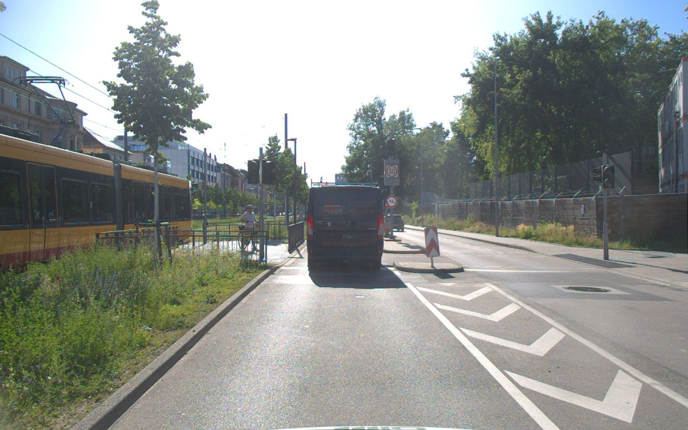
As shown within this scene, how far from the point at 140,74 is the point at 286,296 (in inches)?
244

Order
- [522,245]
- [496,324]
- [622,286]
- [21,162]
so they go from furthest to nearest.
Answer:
1. [522,245]
2. [21,162]
3. [622,286]
4. [496,324]

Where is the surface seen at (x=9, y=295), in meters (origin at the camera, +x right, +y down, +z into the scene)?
(-3.79, 0.89, 6.44)

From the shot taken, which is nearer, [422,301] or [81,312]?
[81,312]

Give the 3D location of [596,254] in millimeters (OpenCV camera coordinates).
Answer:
(8888, 1485, 20811)

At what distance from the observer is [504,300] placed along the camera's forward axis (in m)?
10.1

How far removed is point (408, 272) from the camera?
14.7 meters

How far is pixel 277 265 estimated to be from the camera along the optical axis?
15.3m

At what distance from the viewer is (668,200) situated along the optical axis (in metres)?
23.3

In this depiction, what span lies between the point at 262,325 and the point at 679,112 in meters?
30.9

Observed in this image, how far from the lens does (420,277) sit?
1374cm

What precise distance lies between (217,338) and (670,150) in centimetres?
3630

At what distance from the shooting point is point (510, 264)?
1746cm

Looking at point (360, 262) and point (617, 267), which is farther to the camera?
point (617, 267)

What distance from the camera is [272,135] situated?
34.6 metres

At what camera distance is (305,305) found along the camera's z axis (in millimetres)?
9536

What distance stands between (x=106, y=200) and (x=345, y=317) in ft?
43.7

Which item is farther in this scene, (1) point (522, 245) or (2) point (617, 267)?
(1) point (522, 245)

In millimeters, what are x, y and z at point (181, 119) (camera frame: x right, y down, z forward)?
(-4067, -2135, 14002)

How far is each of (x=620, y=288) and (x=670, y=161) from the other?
27807 mm

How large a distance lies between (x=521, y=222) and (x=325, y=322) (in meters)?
30.2

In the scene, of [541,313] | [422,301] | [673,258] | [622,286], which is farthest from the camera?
[673,258]

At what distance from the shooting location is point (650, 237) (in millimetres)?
23230
